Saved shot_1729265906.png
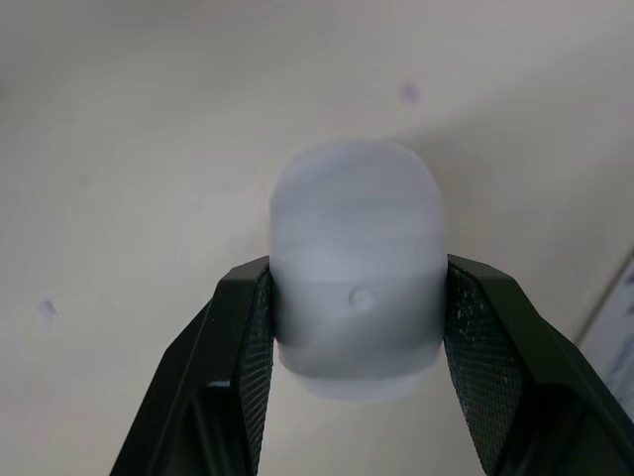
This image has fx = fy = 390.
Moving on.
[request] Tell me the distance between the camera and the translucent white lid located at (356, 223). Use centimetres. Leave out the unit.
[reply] 7.9
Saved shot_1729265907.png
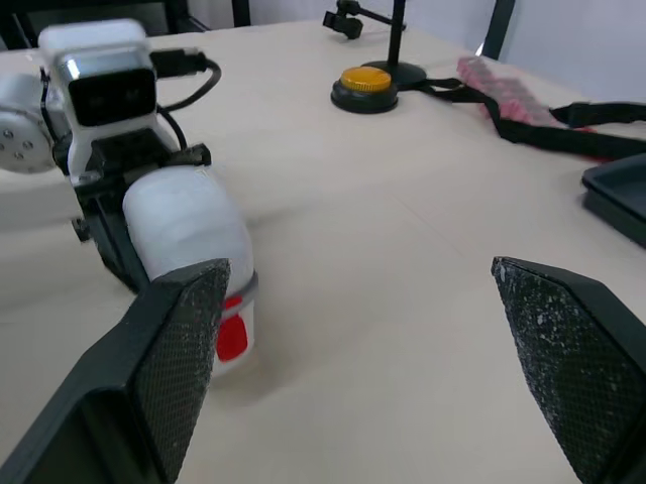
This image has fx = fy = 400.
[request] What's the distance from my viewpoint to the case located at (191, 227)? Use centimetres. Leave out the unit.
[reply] 15.8
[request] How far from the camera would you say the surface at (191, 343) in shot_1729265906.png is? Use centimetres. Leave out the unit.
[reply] 6.7
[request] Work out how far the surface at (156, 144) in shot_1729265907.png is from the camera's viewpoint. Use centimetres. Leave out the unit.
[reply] 21.1
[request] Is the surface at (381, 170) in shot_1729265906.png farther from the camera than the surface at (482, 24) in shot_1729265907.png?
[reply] No
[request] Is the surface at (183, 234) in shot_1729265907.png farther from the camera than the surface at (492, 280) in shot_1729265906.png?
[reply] Yes
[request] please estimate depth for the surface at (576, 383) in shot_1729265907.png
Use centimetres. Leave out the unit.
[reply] 7.0
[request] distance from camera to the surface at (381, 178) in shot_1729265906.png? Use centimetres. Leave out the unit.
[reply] 8.4
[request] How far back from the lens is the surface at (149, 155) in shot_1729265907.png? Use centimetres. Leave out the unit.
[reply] 20.6
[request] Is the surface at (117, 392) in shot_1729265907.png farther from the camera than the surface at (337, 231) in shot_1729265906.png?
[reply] No
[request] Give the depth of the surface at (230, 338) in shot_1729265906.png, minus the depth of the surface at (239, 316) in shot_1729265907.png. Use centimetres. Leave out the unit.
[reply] -11.4
